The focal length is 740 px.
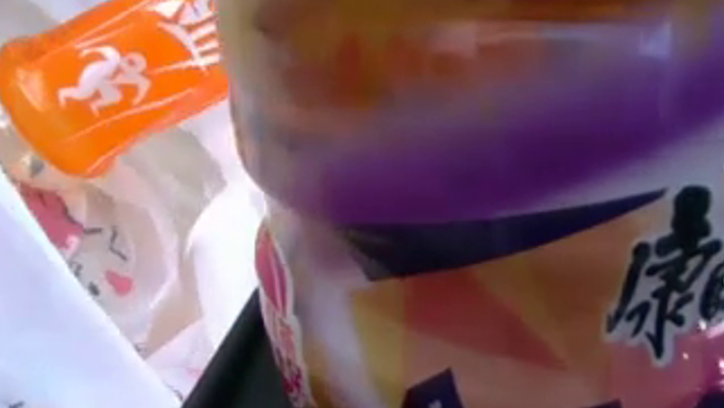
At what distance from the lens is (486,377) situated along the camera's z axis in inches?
2.53

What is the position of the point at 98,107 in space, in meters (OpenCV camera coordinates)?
(-0.116, -0.042, 0.350)

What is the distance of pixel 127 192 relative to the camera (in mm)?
407

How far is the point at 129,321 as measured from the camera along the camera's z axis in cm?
37.4

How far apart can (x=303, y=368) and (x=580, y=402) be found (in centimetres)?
2.8

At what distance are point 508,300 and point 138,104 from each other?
316 mm

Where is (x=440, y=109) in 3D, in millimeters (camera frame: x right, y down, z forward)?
(6, -7, 56)

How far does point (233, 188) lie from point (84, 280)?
87 mm

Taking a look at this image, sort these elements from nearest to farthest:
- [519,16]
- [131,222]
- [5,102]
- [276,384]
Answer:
[519,16] < [276,384] < [5,102] < [131,222]

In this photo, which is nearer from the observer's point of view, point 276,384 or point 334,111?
point 334,111

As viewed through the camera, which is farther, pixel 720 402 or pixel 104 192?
pixel 104 192

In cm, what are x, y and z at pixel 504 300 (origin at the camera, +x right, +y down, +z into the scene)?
(1.2, 0.8, 6.1)

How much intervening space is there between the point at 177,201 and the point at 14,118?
0.287 ft

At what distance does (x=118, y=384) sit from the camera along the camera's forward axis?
26.4 cm

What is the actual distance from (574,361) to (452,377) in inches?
0.43

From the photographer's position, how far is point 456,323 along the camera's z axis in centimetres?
6.3

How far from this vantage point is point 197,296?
0.350m

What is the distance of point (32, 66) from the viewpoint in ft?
1.143

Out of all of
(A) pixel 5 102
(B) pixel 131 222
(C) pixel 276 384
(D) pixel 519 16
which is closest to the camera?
(D) pixel 519 16

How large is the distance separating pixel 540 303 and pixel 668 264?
0.036 feet

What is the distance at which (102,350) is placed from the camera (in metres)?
0.260

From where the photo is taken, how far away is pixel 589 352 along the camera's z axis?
6.2 centimetres

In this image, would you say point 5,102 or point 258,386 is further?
point 5,102
